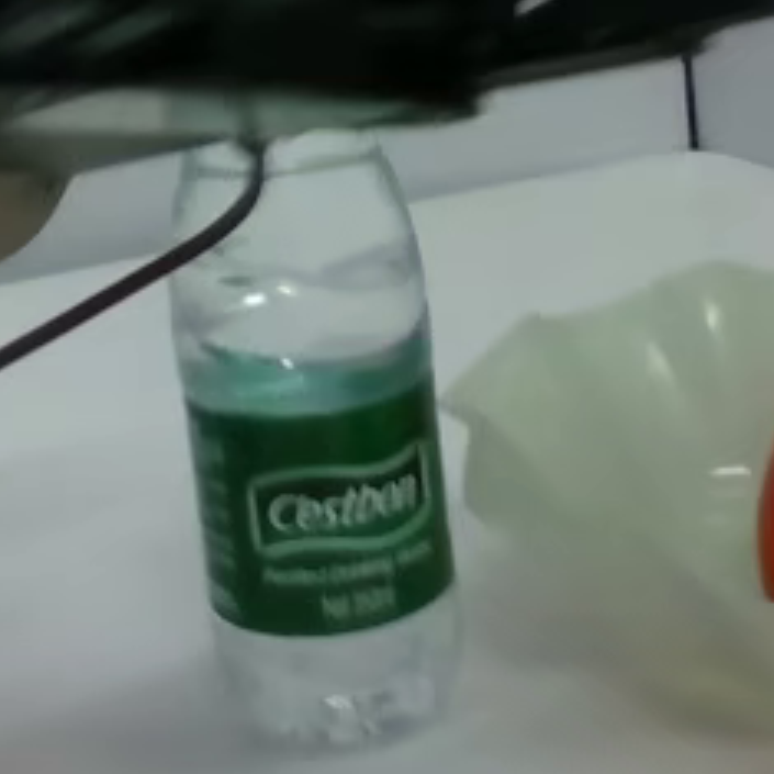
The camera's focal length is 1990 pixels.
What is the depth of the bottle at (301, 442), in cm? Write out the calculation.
Physical size ~ 5.6 cm
Opposite edges: (193, 454), (435, 429)
Size in pixels = sqrt((435 - 193)**2 + (454 - 429)**2) = 243 px
Distance from the camera = focal length * physical size / size in pixels = 1990 * 5.6 / 243 = 45.9 cm
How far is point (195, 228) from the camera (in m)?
0.450
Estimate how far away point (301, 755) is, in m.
0.458
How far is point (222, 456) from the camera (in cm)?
45.0
